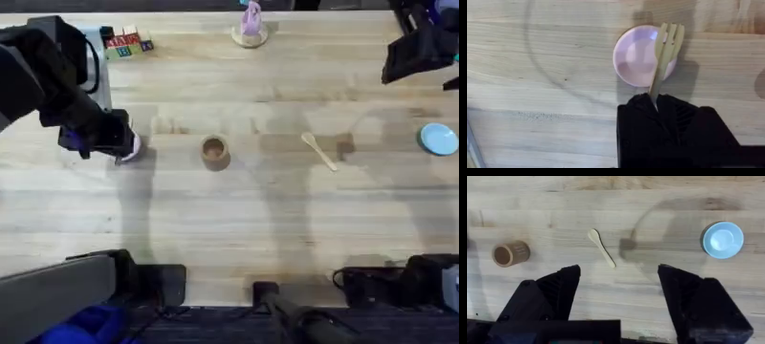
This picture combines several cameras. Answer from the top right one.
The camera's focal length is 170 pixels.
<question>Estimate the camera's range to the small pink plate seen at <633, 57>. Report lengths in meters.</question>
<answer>About 0.220 meters</answer>
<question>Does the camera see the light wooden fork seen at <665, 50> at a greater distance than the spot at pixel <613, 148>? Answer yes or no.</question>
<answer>No</answer>
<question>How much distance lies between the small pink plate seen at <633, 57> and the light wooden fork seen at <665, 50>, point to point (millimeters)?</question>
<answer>About 47 millimeters</answer>
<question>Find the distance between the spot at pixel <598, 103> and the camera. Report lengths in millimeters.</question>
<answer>About 261 millimeters</answer>
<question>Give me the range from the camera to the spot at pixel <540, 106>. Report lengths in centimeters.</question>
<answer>About 27.1 centimeters</answer>
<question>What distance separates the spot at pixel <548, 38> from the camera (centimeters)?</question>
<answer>About 22.1 centimeters</answer>
